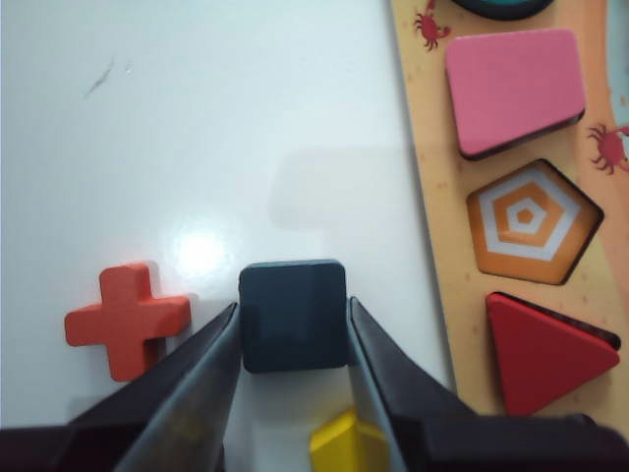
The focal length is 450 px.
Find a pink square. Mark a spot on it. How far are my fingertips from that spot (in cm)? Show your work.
Where the fingertips would meet: at (293, 314), depth ≈ 13.7 cm
Pink square: at (513, 90), depth ≈ 12.4 cm
Ahead = object depth − fingertip depth = 12.4 − 13.7 = -1.3 cm
Right of the fingertips ≈ 6.1 cm
Down from the fingertips ≈ -6.4 cm
Distance = √(ahead² + right² + down²) = √((-1.3)² + 6.1² + (-6.4)²) = 8.9 cm
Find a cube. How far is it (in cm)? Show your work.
Location: (293, 315)
Opposite edges: (290, 262), (296, 371)
Size in the image = √((296 − 290)² + (371 − 262)²) = 109 px
Real size ≈ 3.3 cm
Depth = focal length × real size ÷ size in the image = 450 × 3.3 ÷ 109 = 13.6 cm
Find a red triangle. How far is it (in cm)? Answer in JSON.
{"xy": [541, 355], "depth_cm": 12.7}
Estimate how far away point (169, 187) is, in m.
0.146
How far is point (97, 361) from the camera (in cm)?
14.8
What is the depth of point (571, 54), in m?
0.120
